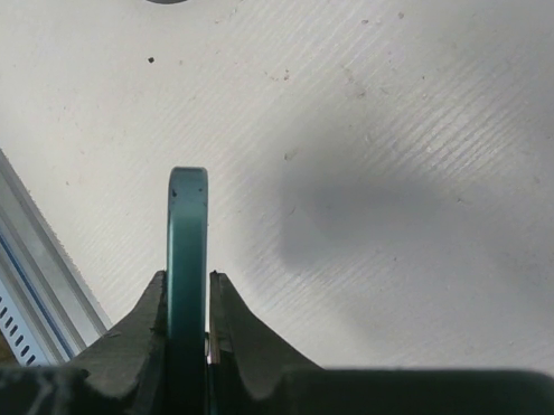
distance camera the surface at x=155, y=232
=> 12.6 inches.
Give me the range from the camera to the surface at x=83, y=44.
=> 13.1 inches.
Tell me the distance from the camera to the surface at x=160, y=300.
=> 4.4 inches.
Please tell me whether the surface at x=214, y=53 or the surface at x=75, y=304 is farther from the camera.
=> The surface at x=75, y=304.
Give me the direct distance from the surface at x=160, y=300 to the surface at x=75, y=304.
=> 11.6 inches.
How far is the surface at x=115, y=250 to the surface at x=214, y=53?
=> 6.1 inches.
